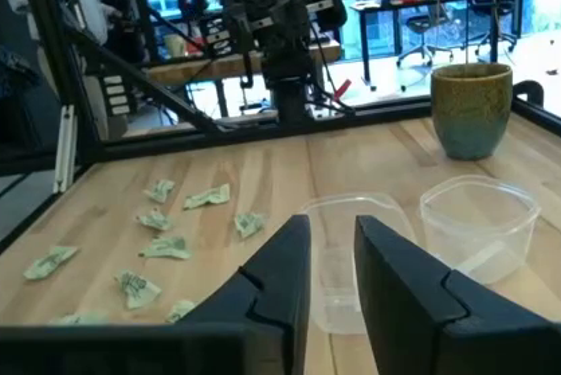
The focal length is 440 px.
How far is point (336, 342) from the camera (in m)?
0.317
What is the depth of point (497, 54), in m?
4.062
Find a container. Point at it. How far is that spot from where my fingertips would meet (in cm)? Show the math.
Where the fingertips would meet: pixel (342, 239), depth ≈ 10.9 cm
Container: pixel (479, 213), depth ≈ 45.2 cm
Forward = object depth - fingertip depth = 45.2 - 10.9 = 34.3 cm
Right of the fingertips ≈ 17.5 cm
Down from the fingertips ≈ 3.2 cm
Total distance = √(forward² + right² + down²) = √(34.3² + 17.5² + 3.2²) = 38.6 cm
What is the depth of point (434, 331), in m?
0.063
